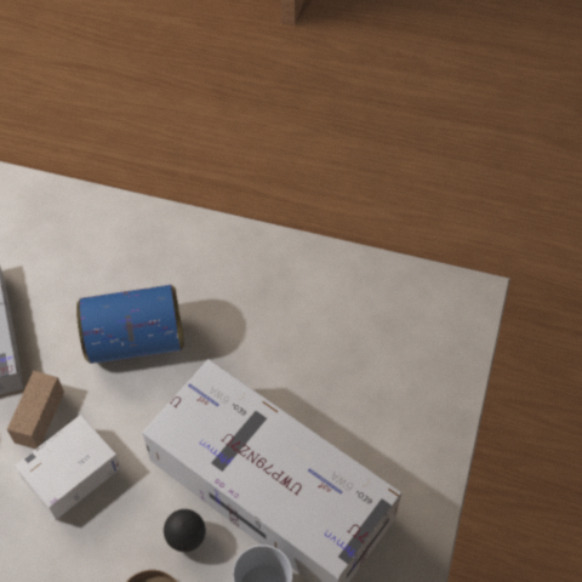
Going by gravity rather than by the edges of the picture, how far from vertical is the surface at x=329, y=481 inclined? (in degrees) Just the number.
90
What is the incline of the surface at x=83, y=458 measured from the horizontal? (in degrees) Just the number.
0
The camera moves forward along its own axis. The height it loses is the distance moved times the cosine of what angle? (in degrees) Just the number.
32
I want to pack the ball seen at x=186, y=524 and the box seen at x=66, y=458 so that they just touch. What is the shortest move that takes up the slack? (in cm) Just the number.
8
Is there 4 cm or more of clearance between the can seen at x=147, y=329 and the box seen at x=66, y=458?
Yes.
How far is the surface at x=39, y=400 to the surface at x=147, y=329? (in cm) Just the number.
14
